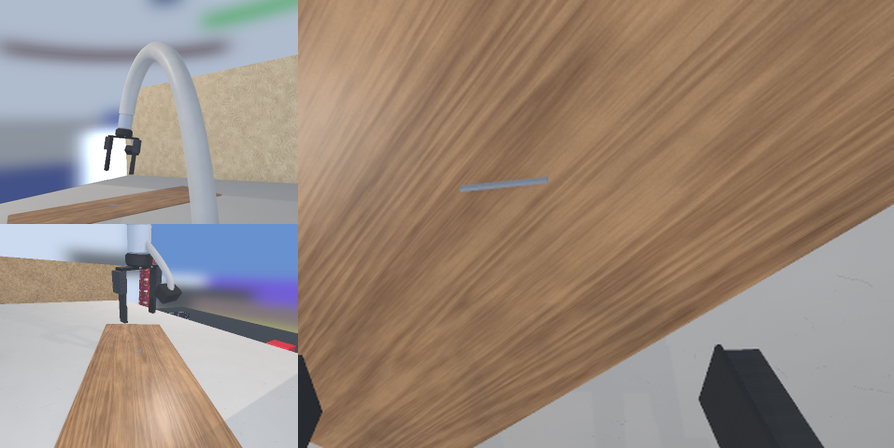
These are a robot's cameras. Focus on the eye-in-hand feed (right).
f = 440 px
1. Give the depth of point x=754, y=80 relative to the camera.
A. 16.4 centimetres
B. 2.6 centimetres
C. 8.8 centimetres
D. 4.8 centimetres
A
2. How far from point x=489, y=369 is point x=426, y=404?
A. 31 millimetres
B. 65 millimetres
B
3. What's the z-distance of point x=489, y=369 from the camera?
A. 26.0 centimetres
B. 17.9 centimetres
A
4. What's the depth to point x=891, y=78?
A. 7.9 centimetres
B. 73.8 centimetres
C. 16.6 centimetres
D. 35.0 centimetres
C
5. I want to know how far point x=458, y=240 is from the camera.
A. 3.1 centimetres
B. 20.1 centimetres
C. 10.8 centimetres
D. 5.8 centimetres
B
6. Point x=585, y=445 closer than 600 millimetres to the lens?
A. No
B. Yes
B
